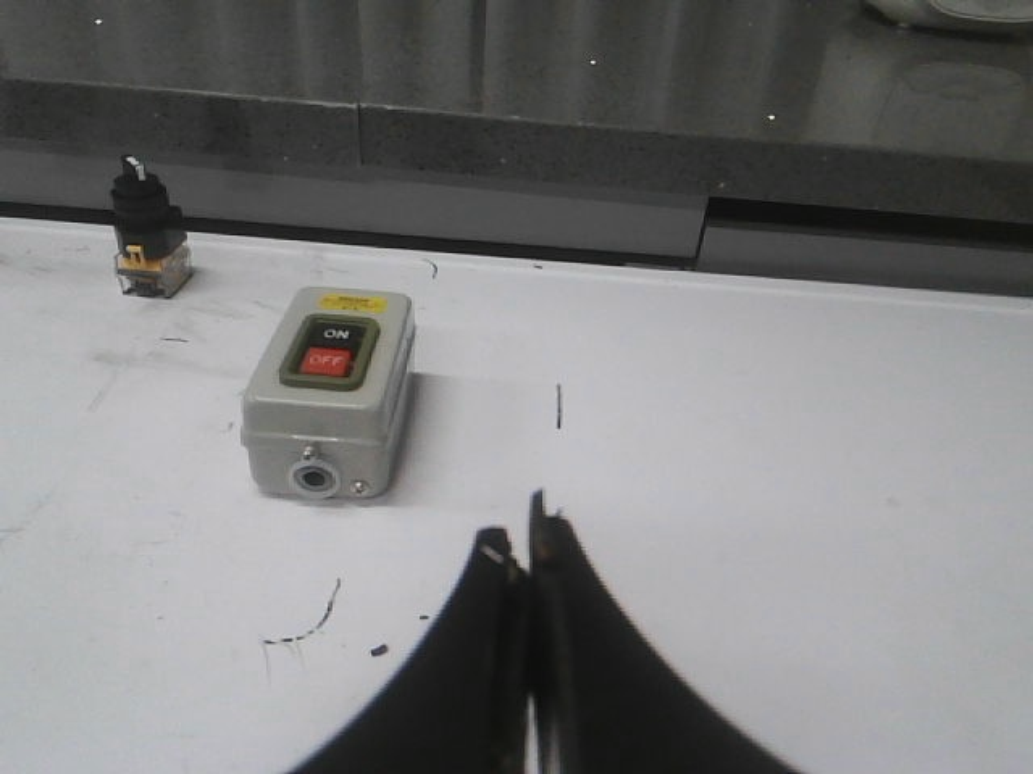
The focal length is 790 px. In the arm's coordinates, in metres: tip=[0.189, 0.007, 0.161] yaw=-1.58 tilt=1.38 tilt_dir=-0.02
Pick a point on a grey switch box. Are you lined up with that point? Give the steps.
Grey switch box: at (326, 392)
Going straight down, the gripper lands: below the image
Error right in the image ≈ -0.075 m
Error up in the image ≈ 0.176 m
Image right, in the arm's axes = (cos(yaw), sin(yaw)) = (cos(-1.58), sin(-1.58)) = (-0.009, -1.000)
Image up, in the arm's axes = (-sin(yaw), cos(yaw)) = (1.000, -0.009)
Move = error right * image right + error up * image up = -0.075 * (-0.009, -1.000) + 0.176 * (1.000, -0.009) = (0.177, 0.073) m
Goal = tip + move = (0.189, 0.007) + (0.177, 0.073) = (0.366, 0.080) m
Length of the move = sqrt(0.177^2 + 0.073^2) = 0.191 m
Lined up (within 0.02 m)? 0.191 >= 0.02, so no
